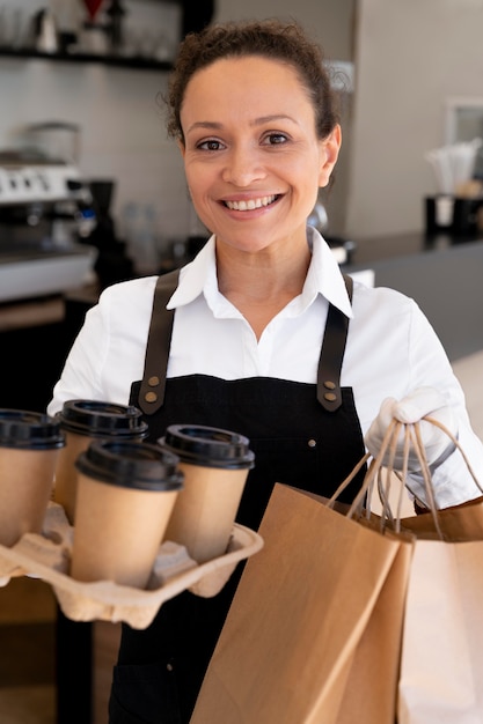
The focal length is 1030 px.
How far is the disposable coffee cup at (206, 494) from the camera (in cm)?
101.6
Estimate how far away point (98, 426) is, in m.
1.099
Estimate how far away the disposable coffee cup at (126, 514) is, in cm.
90.9
